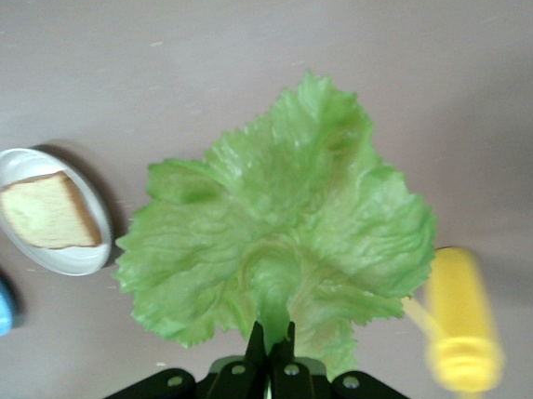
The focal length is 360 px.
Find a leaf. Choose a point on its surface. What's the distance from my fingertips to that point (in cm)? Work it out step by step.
Where the fingertips would meet: at (276, 342), depth ≈ 16.4 cm
Leaf: at (279, 238), depth ≈ 15.6 cm
Forward = object depth - fingertip depth = 15.6 - 16.4 = -0.8 cm
Right of the fingertips ≈ 0.2 cm
Down from the fingertips ≈ -4.8 cm
Total distance = √(forward² + right² + down²) = √((-0.8)² + 0.2² + (-4.8)²) = 4.9 cm
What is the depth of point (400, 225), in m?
0.15
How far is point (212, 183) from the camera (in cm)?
15.5
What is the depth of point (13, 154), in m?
0.49
